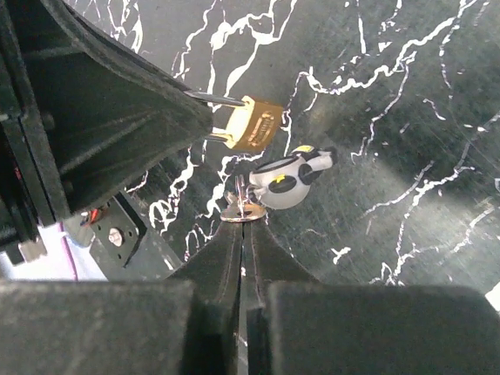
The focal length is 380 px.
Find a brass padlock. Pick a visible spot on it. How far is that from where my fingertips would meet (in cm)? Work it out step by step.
Where the fingertips would meet: pixel (244, 218), depth: about 14.9 cm
Brass padlock: pixel (246, 135), depth: about 20.6 cm
Ahead = object depth - fingertip depth = 20.6 - 14.9 = 5.7 cm
Right of the fingertips: about 0.1 cm
Down from the fingertips: about -3.8 cm
Straight-line distance = sqrt(ahead^2 + right^2 + down^2) = sqrt(5.7^2 + 0.1^2 + (-3.8)^2) = 6.9 cm
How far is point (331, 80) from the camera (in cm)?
21.1
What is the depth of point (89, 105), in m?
0.13
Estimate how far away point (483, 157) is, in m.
0.17
